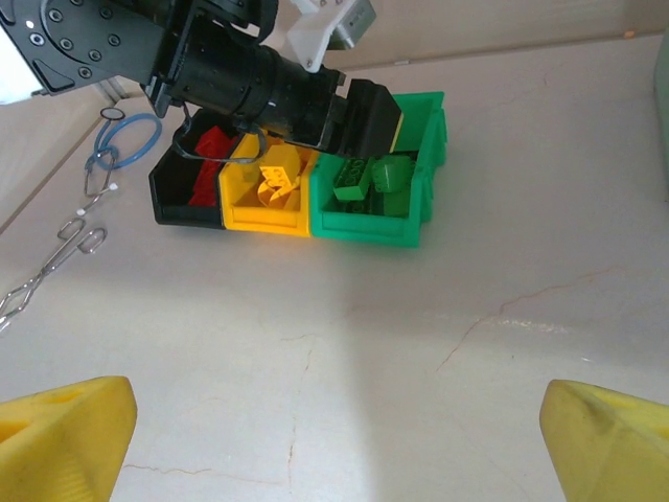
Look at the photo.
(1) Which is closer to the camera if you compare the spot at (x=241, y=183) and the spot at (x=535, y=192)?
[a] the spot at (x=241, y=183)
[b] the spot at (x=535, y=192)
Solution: [b]
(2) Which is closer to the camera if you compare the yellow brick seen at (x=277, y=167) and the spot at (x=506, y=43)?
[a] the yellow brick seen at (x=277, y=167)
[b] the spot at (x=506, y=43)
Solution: [a]
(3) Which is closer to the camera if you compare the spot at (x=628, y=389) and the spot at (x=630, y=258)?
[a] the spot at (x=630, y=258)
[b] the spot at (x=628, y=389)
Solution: [b]
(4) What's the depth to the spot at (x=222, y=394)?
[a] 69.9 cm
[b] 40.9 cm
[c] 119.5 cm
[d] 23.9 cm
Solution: [b]
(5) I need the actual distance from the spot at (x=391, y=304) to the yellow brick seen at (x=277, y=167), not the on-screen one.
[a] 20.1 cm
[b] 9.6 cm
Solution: [a]
